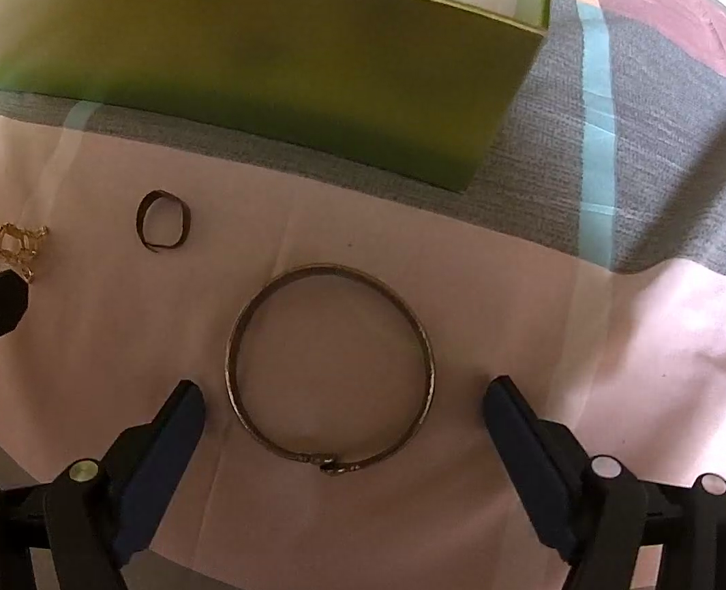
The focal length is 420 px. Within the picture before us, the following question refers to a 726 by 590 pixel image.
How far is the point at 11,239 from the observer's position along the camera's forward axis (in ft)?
0.40

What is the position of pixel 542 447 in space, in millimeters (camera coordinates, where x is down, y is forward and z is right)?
(34, 83, 40)

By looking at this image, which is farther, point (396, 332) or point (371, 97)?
point (396, 332)

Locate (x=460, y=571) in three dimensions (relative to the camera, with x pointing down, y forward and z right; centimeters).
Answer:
(8.6, 10.7, 3.1)

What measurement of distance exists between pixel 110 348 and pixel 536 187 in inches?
6.06

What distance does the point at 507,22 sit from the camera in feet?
0.21

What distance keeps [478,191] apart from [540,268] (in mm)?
33

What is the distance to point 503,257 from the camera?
0.420ft

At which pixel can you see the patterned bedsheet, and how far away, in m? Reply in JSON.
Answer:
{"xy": [661, 238], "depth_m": 0.130}

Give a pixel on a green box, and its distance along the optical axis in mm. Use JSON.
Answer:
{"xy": [232, 61], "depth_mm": 97}

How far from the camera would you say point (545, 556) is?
0.11 metres

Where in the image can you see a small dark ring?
(163,221)

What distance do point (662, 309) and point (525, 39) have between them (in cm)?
10.3

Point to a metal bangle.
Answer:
(330,368)

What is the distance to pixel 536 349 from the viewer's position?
12.2cm

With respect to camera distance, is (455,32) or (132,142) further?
(132,142)

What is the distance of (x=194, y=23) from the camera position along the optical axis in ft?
0.28

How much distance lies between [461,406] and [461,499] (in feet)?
0.10

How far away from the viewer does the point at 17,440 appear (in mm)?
109

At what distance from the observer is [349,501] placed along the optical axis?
0.11 metres

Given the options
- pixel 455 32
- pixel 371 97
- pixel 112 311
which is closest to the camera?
pixel 455 32
